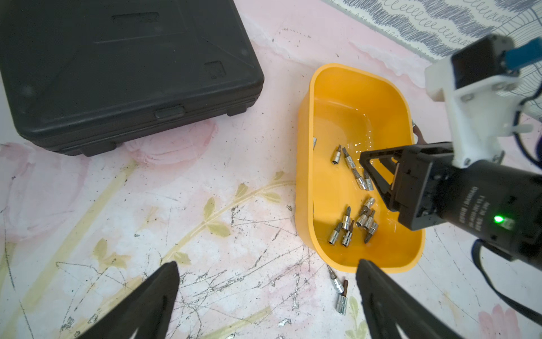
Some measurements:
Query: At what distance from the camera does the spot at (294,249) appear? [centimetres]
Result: ~25.5 cm.
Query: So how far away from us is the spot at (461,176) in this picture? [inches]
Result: ~6.0 in.
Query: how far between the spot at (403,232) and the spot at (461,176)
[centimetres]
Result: ~13.3 cm.
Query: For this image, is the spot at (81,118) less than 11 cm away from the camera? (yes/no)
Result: No.
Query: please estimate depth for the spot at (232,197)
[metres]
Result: ~0.248 m.
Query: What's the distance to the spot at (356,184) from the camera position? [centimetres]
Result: ~30.2 cm.
